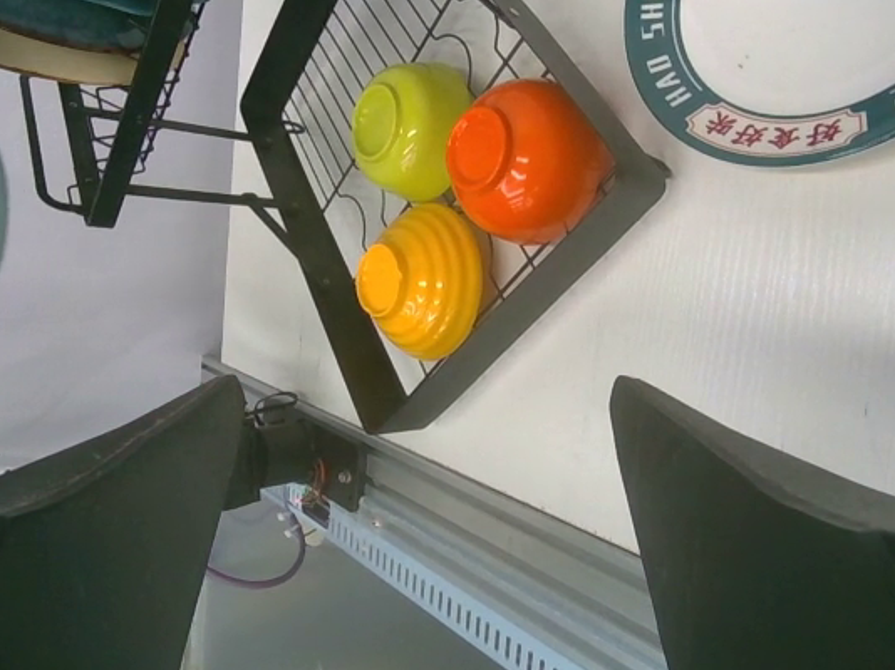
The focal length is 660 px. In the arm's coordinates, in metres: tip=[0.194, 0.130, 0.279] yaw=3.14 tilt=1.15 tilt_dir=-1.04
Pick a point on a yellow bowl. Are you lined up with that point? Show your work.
Yellow bowl: pixel (419, 275)
Spot straight below the gripper: (829, 351)
Error right in the picture ≈ -0.248 m
Error up in the picture ≈ 0.052 m
Picture right, in the arm's axes = (cos(yaw), sin(yaw)) = (cos(3.14), sin(3.14)) = (-1.000, 0.002)
Picture up, in the arm's axes = (-sin(yaw), cos(yaw)) = (-0.002, -1.000)
Move = error right × picture right + error up × picture up = -0.248 × (-1.000, 0.002) + 0.052 × (-0.002, -1.000) = (0.248, -0.052) m
Target = tip + move = (0.194, 0.130) + (0.248, -0.052) = (0.442, 0.078) m
Distance to move = √(0.248² + (-0.052)²) = 0.253 m
Lined up (within 0.02 m)? 0.253 ≥ 0.02, so no
